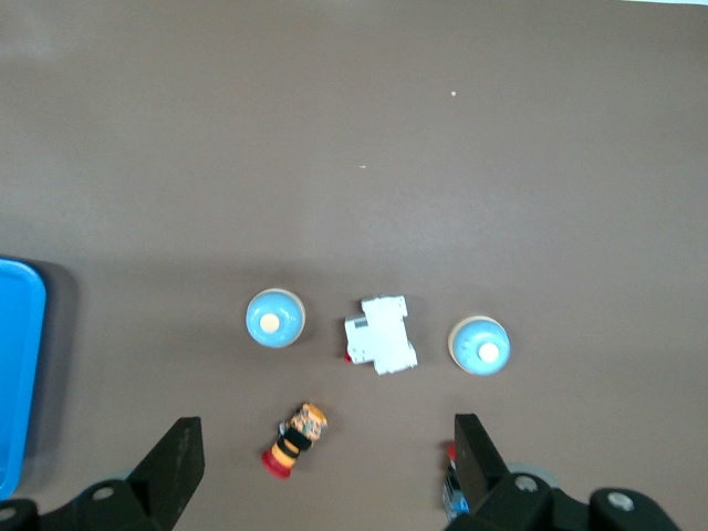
Forward distance along the gripper's pointing direction, fingertips to the blue switch at (451, 491)?

10.6 inches.

Lateral shift needed to align the end effector with the blue switch at (451, 491)?

Right by 4.6 inches.

